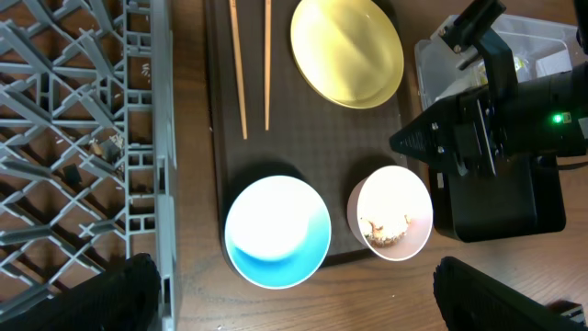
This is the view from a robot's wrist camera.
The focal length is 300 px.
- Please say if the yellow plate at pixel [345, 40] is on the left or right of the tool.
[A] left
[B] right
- [B]
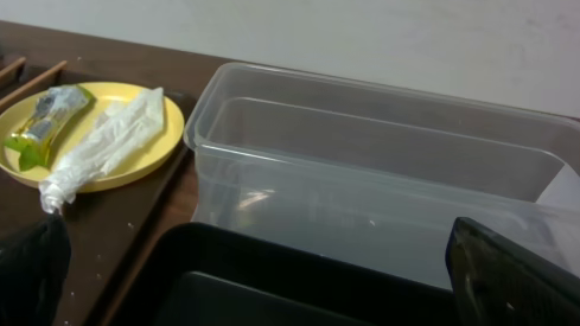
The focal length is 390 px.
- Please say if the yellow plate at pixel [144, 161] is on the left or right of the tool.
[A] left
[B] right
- [A]
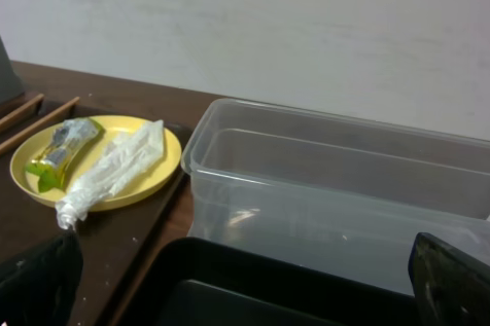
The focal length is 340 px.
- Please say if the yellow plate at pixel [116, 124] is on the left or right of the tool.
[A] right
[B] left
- [B]
